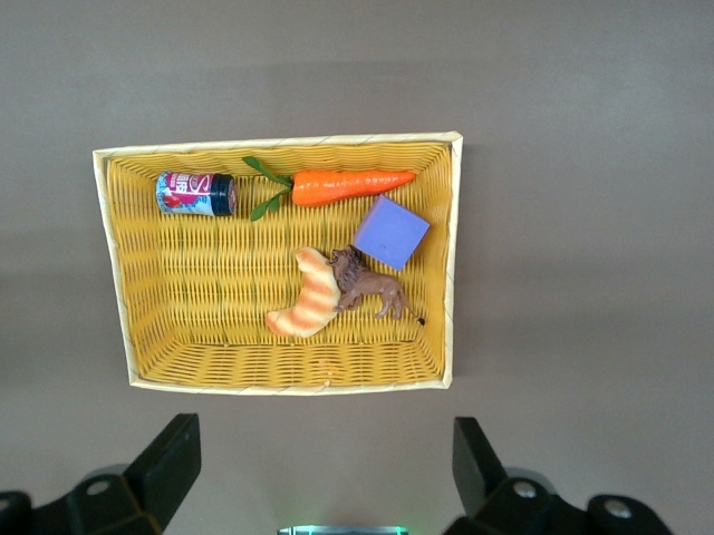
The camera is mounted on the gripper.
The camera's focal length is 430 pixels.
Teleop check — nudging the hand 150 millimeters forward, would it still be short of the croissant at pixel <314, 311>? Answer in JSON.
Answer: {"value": true}
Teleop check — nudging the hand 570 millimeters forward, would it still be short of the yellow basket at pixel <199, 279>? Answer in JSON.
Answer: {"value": false}
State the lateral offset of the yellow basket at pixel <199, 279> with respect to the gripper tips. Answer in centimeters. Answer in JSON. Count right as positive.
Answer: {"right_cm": -18.9}
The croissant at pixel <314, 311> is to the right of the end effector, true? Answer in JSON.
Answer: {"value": false}
